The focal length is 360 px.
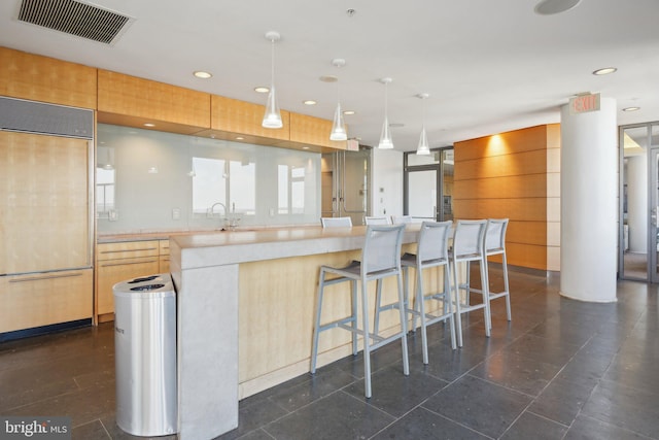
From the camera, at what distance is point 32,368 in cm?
275

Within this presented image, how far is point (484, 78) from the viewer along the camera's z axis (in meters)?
4.07

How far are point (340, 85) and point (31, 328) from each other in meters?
4.02

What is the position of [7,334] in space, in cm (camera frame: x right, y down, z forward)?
(-294, 104, 330)

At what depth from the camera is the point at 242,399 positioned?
7.57ft

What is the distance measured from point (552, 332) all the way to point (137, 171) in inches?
199

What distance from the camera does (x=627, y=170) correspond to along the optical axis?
20.1 ft

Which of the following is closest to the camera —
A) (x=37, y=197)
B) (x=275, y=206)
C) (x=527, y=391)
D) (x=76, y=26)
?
(x=527, y=391)

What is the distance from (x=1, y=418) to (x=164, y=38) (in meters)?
2.91

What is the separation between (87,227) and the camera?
3674 millimetres

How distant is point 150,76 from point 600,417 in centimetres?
485

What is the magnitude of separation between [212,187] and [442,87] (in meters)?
3.40

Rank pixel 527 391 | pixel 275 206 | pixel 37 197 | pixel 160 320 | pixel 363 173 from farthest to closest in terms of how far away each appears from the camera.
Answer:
pixel 363 173, pixel 275 206, pixel 37 197, pixel 527 391, pixel 160 320

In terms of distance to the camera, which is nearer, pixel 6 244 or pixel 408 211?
pixel 6 244

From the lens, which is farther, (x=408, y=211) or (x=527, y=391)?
(x=408, y=211)

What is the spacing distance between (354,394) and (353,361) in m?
0.51

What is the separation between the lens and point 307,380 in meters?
2.56

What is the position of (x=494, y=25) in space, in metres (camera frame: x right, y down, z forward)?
(1.31, -1.54, 2.86)

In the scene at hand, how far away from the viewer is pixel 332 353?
2.85 metres

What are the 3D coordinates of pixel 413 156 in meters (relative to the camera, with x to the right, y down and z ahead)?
(2.20, -1.68, 9.49)

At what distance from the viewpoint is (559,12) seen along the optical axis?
8.71 ft

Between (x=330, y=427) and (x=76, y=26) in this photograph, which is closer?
(x=330, y=427)

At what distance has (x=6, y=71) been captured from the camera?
128 inches
